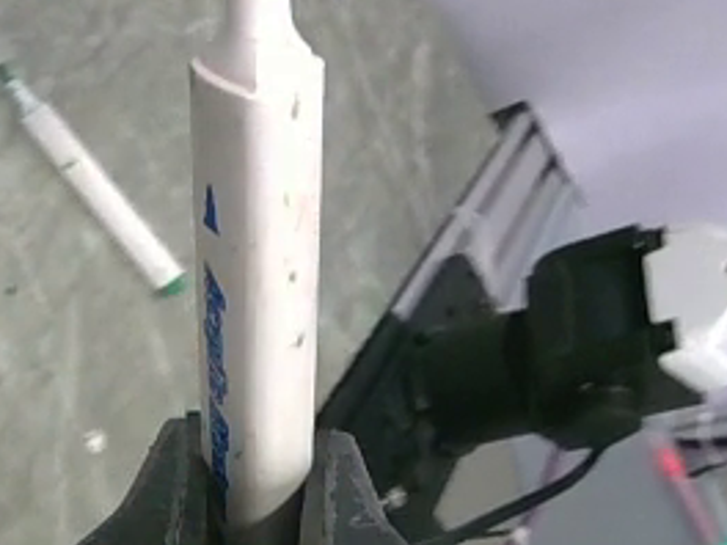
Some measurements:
1. What distance is the spot at [488, 147] from the camera at? (Unit: millimetres)
731 mm
2. What distance is the spot at [6, 419] from the camera at? (Unit: millimetres)
365 mm
3. What distance is the spot at [235, 15] from the camera at? (Unit: millimetres)
93 mm
4. What distance is the spot at [227, 133] from the camera at? (Unit: millimetres)
96 mm
5. What distance is the spot at [293, 532] from the camera at? (Unit: millimetres)
100 mm
6. What distance is the spot at [356, 513] from the camera at? (Unit: millimetres)
106 mm
7. How far does the camera sit from the spot at [169, 375]? (Unit: millimetres)
433 mm
